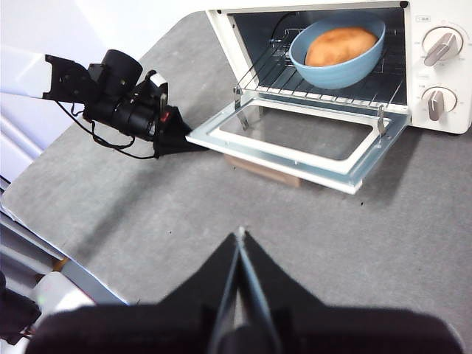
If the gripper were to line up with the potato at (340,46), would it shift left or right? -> Right
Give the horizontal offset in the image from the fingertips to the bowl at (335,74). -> Right by 11.2 centimeters
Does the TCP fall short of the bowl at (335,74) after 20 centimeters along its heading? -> Yep
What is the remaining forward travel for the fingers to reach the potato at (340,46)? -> Roughly 32.1 centimeters
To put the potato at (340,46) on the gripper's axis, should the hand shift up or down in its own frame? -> Up
